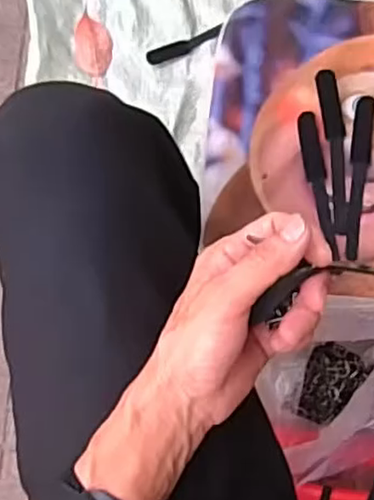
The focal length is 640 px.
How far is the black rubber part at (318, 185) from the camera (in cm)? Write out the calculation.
Edge pixels: (305, 112), (332, 258)
Actual size ≈ 11.9 cm
Size in pixels = sqrt((332 - 305)^2 + (258 - 112)^2) = 148 px
Distance from the camera = focal length * actual size / size in pixels = 640 * 11.9 / 148 = 51.5 cm
